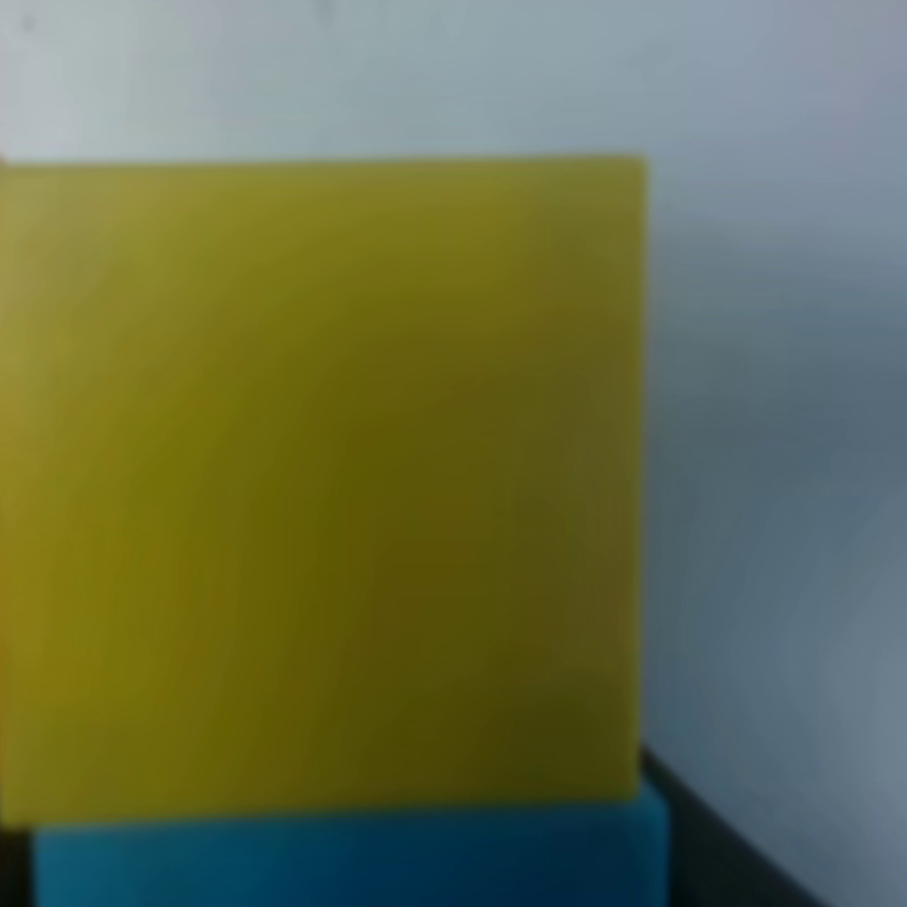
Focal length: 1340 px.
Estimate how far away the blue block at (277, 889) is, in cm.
8.9
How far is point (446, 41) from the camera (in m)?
0.118
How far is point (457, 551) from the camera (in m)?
0.085
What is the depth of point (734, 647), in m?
0.129
